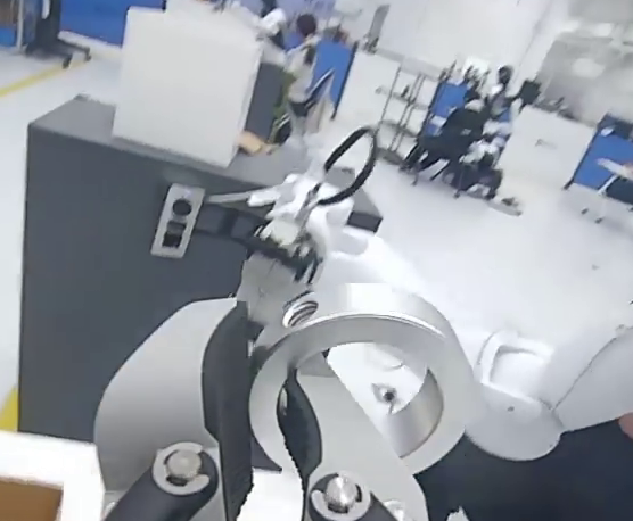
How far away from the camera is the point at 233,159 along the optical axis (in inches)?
48.74

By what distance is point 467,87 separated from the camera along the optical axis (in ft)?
18.82

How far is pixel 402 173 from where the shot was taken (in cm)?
578.4

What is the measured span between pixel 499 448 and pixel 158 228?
43.2 cm

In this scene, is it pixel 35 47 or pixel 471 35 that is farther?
pixel 471 35

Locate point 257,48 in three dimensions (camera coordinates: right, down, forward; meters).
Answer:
(-0.118, -0.417, 1.148)

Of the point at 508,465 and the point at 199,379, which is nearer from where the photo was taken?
the point at 199,379

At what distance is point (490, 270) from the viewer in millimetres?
4250

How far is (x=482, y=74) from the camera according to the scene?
5.99 meters

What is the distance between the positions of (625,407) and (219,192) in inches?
31.97

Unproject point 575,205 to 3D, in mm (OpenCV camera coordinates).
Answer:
(2896, -599, 6517)

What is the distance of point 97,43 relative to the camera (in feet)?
20.94

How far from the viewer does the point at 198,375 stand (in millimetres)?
100

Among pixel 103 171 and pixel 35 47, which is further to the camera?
pixel 35 47

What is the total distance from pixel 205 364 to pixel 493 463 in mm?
1155

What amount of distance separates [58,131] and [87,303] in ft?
1.23

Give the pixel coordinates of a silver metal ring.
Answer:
(366,385)

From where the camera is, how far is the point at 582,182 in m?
6.76
